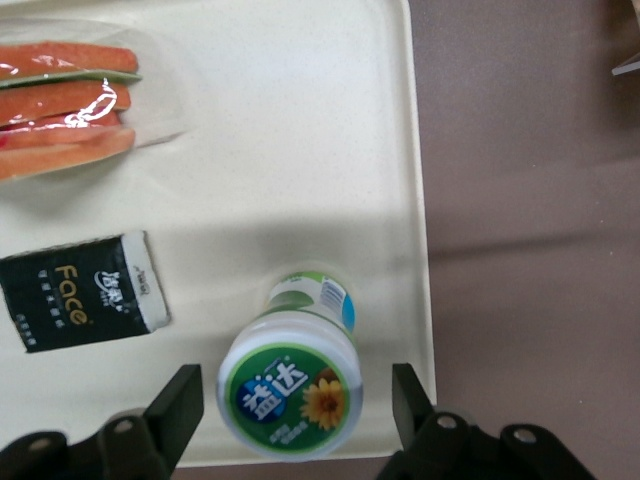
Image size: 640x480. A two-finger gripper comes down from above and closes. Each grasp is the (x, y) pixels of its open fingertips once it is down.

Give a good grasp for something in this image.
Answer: [[212, 336], [384, 378]]

